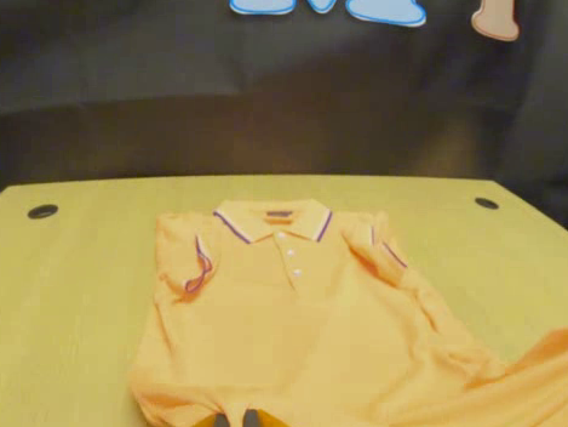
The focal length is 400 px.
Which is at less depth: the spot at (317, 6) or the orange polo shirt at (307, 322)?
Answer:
The nearer one is the orange polo shirt at (307, 322).
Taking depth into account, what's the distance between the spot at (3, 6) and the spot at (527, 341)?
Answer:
They're about 45.7 inches apart.
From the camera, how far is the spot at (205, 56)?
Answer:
About 28.2 inches.
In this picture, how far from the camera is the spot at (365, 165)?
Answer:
I'd say 34.2 inches.
